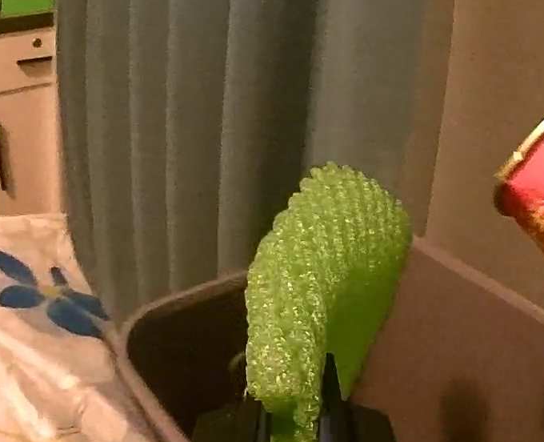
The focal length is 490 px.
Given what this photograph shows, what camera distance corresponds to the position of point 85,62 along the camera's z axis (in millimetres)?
933

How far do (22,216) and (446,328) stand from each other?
365 millimetres

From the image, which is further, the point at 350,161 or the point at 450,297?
the point at 350,161

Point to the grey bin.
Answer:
(492, 319)

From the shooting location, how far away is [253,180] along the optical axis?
62.6 cm

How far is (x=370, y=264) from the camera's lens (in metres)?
0.13

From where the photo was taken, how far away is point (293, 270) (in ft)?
0.40

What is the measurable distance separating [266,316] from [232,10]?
50.8 cm

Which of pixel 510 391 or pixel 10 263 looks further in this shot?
pixel 10 263

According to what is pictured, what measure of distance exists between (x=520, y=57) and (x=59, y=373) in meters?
0.38

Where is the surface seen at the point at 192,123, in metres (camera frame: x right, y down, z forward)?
(-0.111, -0.135, 0.665)

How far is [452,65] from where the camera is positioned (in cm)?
37.8

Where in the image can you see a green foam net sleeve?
(324,295)

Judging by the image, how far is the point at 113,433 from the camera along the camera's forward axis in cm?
21.7

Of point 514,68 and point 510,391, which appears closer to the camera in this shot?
point 510,391

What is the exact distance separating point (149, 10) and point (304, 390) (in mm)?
714

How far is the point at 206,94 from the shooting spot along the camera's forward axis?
0.63 metres

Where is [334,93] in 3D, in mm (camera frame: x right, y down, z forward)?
(70, -148, 548)

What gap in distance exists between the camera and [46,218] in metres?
0.41
